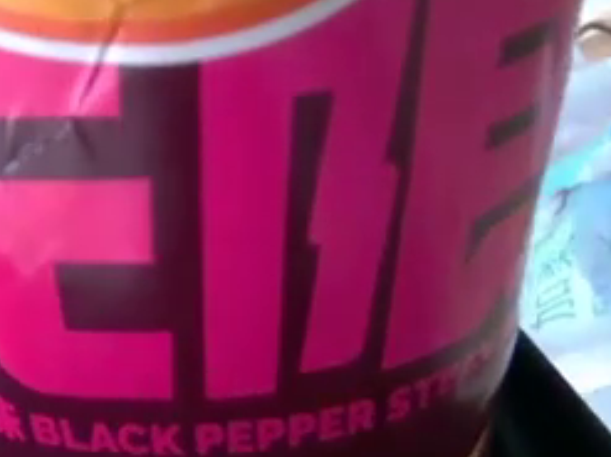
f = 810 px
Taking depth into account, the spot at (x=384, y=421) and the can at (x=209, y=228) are 24 mm apart.
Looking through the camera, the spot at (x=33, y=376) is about 60 mm away.
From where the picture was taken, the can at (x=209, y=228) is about 54 mm away.
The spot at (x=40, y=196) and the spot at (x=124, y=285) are 8 mm apart.
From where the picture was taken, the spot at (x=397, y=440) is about 69 mm away.
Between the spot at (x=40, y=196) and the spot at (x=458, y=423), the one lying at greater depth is the spot at (x=458, y=423).
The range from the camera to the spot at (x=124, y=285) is 55 mm.
